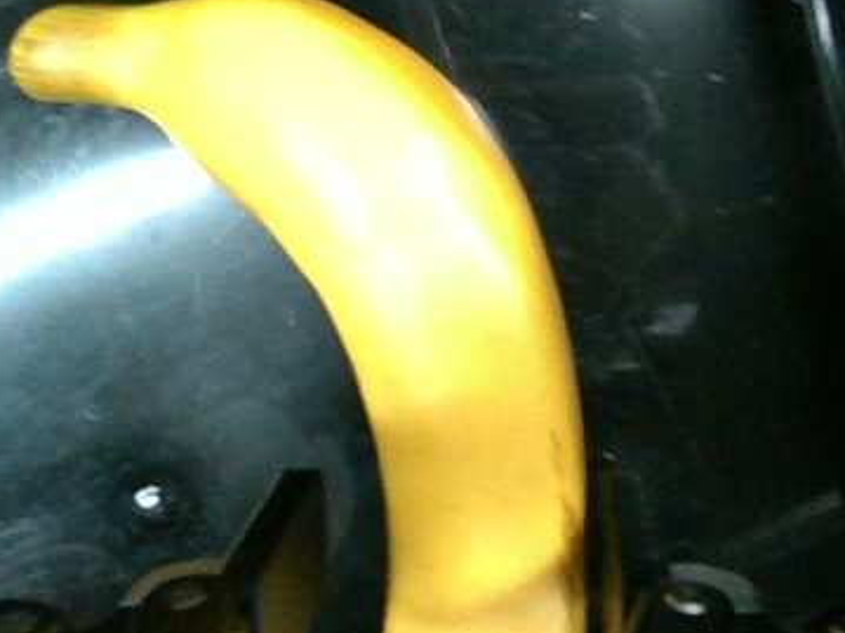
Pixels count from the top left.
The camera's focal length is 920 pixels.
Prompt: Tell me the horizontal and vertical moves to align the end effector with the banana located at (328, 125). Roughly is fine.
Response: Approximately 2 centimetres to the left and 8 centimetres up.

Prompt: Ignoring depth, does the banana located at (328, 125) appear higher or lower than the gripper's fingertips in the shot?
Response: The banana located at (328, 125) is higher in the shot.

